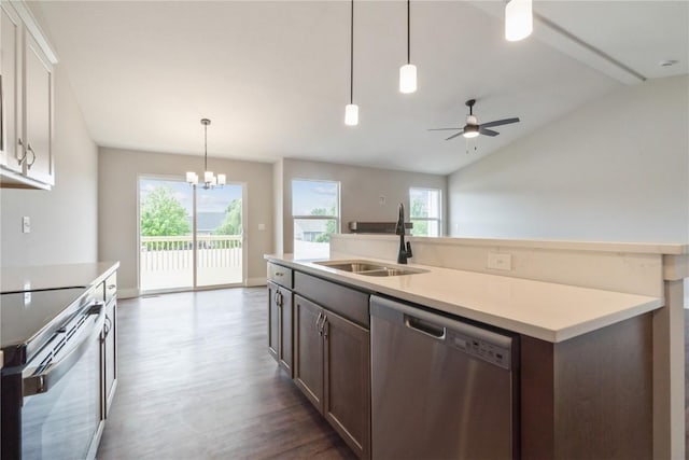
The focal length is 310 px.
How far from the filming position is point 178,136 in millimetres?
4832

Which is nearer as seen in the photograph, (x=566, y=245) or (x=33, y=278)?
(x=566, y=245)

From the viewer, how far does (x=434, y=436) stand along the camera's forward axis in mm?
1073

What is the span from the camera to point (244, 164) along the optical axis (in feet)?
20.0

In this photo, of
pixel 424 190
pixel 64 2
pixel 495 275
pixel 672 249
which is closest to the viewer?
pixel 672 249

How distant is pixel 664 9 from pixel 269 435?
201 inches

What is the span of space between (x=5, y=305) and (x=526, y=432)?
1.72 metres

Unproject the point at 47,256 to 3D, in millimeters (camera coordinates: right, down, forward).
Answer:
(-2605, 236, 2750)

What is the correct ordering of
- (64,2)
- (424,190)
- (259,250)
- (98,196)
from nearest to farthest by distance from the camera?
(64,2) → (98,196) → (259,250) → (424,190)

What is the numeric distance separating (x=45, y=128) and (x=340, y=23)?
2519mm

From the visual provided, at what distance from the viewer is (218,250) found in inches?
235

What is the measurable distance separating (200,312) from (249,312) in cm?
66

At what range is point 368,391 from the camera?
1408mm

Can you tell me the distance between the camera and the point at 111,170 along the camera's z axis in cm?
509

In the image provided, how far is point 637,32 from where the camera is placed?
3.57 m

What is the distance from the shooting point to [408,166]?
287 inches

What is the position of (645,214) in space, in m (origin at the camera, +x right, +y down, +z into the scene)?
(4.78, -0.24, 4.98)

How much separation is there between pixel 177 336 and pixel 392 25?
389 centimetres

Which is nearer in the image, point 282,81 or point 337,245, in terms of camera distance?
point 337,245

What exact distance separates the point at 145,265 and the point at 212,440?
4.64 metres

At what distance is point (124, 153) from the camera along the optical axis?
5.19 metres

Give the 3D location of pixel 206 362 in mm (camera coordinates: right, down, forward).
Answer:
(-1203, 1152, 2723)

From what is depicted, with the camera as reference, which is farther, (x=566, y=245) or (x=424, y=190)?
(x=424, y=190)
